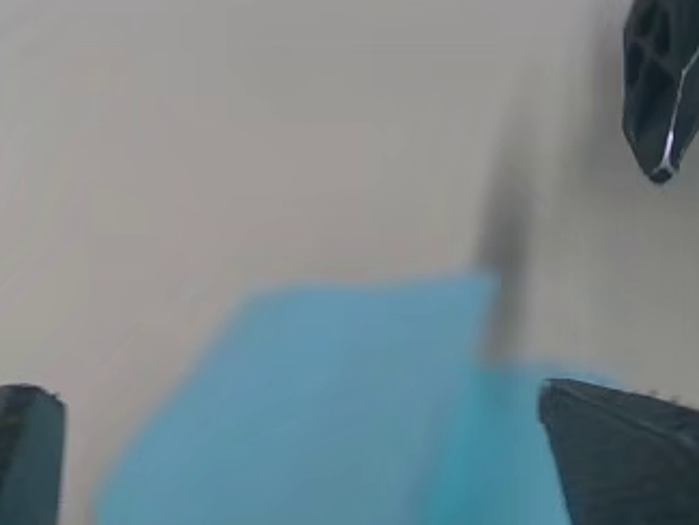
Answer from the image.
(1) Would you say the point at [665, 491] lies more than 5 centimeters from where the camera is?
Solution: yes
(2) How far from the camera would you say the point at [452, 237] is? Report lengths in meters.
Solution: approximately 0.241 meters
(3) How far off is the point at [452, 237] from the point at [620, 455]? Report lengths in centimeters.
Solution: approximately 15.9 centimeters
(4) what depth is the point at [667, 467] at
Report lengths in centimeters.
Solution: approximately 7.6 centimeters
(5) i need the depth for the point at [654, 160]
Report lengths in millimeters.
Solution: approximately 192 millimeters
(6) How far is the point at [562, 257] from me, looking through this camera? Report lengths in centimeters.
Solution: approximately 24.1 centimeters
